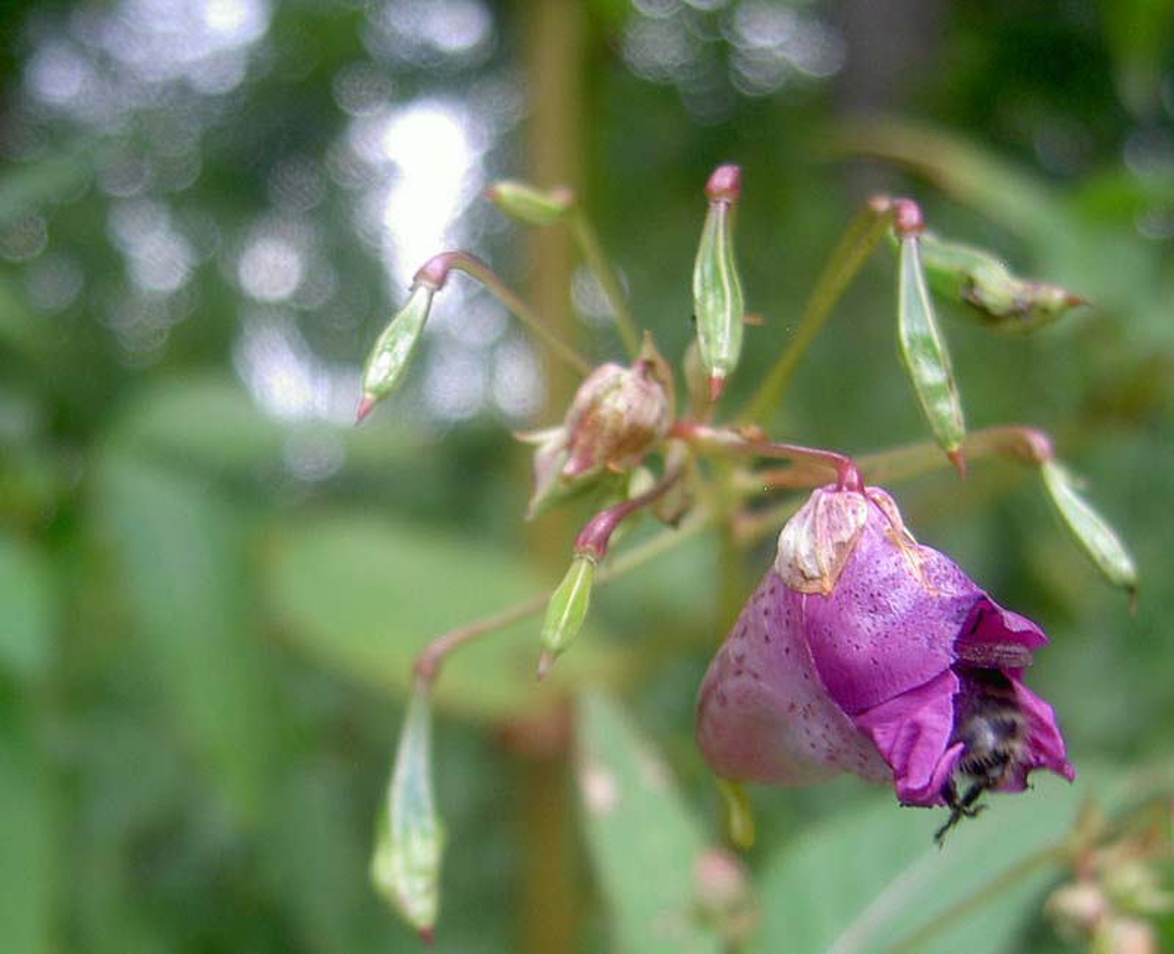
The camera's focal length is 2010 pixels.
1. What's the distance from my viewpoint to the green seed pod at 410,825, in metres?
0.195m from the camera.
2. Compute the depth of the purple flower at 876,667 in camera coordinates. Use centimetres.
It's roughly 15.6cm from the lens.
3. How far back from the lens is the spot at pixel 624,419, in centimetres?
17.5cm or so.
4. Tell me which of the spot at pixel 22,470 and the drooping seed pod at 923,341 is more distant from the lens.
The spot at pixel 22,470 is the farther one.
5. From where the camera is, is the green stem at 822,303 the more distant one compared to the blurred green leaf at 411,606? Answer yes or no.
No
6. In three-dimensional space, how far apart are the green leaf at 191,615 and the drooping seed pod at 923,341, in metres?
0.151m
